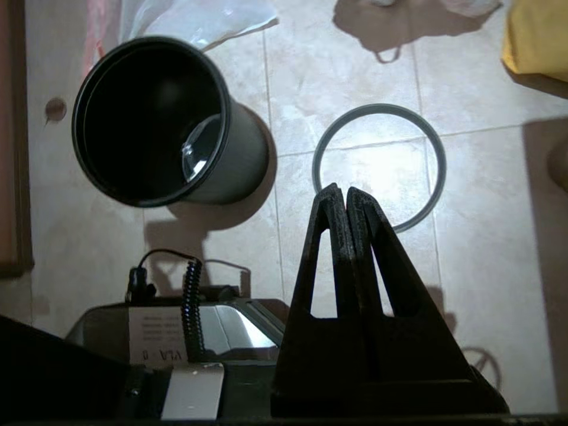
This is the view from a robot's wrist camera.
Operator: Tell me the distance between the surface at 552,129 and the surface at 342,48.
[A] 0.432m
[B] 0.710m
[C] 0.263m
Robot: A
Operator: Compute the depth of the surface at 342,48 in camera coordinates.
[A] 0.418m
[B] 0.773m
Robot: B
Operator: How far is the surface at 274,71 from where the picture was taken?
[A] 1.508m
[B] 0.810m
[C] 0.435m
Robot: B
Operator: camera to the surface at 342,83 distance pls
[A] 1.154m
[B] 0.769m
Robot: B
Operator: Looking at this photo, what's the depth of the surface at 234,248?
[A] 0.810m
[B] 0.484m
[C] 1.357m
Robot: A
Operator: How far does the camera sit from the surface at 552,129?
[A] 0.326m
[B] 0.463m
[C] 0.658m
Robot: C
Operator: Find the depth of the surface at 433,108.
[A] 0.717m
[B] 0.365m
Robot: A
